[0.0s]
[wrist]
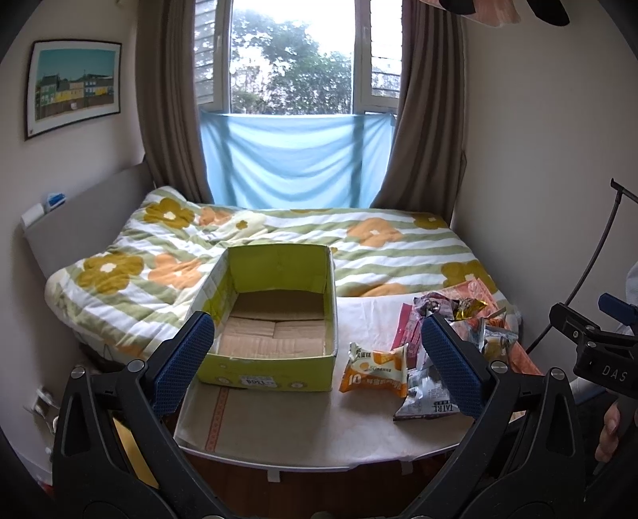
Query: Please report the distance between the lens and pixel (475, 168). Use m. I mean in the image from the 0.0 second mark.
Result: Looks like 1.266 metres.
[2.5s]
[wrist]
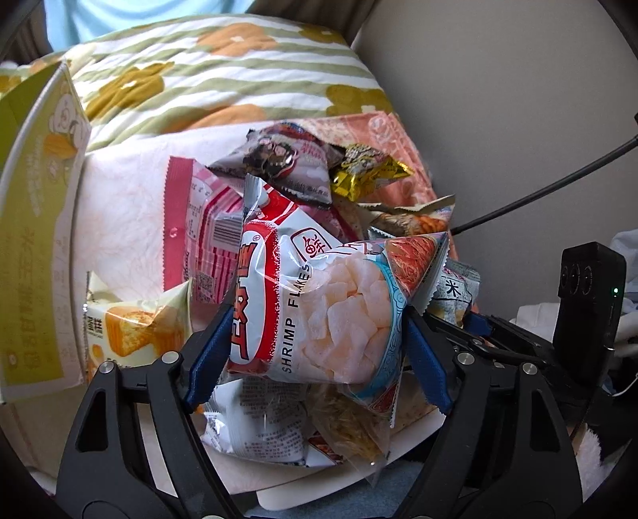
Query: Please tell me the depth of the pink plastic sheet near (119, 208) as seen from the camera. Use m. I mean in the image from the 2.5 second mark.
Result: Somewhere near 0.200 metres.
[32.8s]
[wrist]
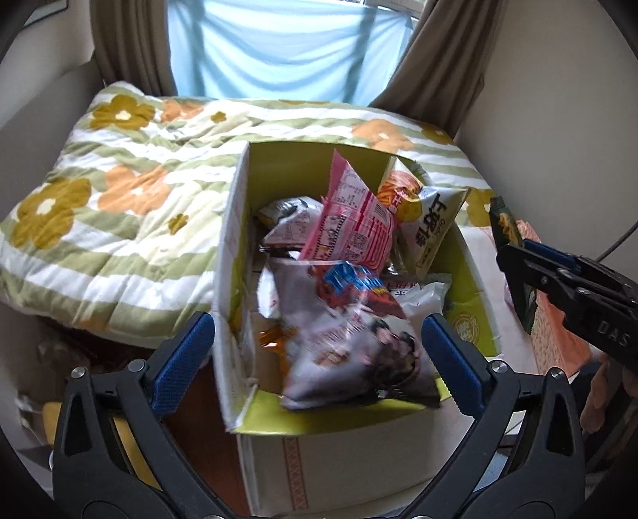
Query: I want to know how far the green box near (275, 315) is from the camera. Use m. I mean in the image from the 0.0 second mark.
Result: 0.570 metres from the camera.
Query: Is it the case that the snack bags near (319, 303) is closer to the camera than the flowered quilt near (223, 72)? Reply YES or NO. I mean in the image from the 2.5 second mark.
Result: YES
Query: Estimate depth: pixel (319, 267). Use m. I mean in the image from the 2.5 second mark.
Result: That's 0.101 metres.
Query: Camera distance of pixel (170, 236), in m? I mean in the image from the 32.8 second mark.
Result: Depth: 0.566 metres.
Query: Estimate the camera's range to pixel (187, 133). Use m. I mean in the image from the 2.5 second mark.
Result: The depth is 0.267 metres.
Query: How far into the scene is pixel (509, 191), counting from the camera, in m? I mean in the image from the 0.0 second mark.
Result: 0.944 metres from the camera.
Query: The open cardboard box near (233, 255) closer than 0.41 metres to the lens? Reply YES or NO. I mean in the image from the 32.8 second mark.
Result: YES
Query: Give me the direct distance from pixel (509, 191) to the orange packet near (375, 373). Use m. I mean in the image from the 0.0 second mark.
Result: Somewhere around 1.143 metres.
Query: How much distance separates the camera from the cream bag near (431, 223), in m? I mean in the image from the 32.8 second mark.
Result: Close to 0.260 metres.
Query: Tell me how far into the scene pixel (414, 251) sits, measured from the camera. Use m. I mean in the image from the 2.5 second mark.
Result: Pixel (414, 251) sits about 0.117 metres away.
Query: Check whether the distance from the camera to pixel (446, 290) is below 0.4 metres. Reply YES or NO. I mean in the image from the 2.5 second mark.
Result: YES
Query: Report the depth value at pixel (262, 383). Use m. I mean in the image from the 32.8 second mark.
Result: Estimated at 0.246 metres.
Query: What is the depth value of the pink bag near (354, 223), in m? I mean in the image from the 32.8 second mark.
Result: Its depth is about 0.234 metres.
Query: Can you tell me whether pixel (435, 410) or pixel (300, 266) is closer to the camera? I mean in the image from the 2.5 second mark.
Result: Pixel (300, 266).
